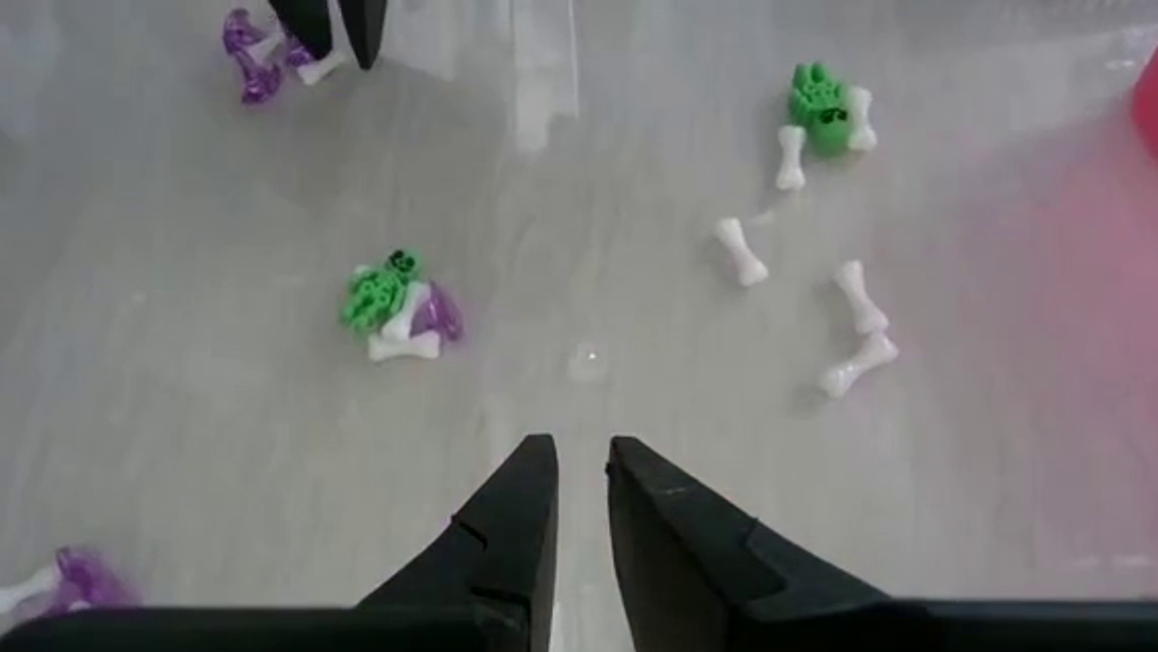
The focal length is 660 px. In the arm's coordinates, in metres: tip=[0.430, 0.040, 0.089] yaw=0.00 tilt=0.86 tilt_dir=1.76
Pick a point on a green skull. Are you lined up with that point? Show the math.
Green skull: at (821, 102)
Spot straight below the gripper: (637, 568)
Gap right in the picture ≈ 0.073 m
Gap up in the picture ≈ 0.147 m
Picture right, in the arm's axes = (cos(yaw), sin(yaw)) = (cos(0.00), sin(0.00)) = (1.000, 0.000)
Picture up, in the arm's axes = (-sin(yaw), cos(yaw)) = (0.000, 1.000)
Move = gap right · picture right + gap up · picture up = 0.073 · (1.000, 0.000) + 0.147 · (0.000, 1.000) = (0.073, 0.147) m
Target = tip + move = (0.430, 0.040) + (0.073, 0.147) = (0.503, 0.187) m
Distance to move = √(0.073² + 0.147²) = 0.164 m
Lined up (within 0.02 m)? 0.164 ≥ 0.02, so no
